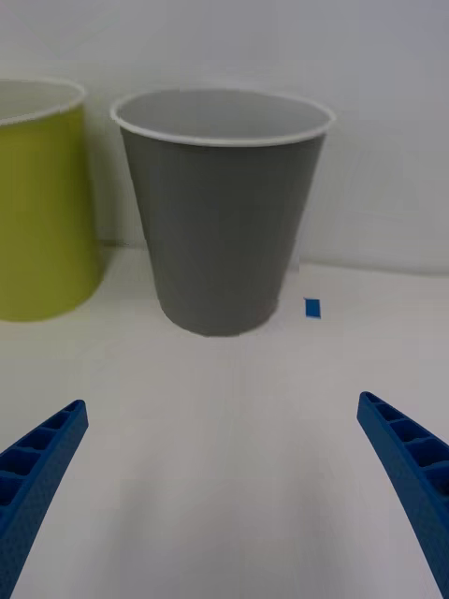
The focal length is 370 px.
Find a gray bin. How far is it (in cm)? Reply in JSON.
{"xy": [224, 225], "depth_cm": 32.4}
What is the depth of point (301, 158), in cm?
30.1
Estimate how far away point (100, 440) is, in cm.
32.3
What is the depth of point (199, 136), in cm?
42.7
